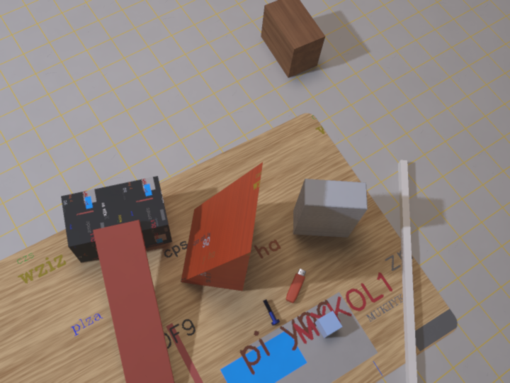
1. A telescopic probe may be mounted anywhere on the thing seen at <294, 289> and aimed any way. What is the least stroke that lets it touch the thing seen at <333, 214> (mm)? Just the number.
41
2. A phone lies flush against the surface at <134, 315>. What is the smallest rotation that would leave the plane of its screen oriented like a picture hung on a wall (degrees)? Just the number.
70
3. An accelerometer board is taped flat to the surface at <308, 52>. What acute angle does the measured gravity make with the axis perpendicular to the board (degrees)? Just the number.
90
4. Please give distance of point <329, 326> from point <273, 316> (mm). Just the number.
60
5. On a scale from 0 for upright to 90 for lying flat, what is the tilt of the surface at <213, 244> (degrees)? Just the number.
25
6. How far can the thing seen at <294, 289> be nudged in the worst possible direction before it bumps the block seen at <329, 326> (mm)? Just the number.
30
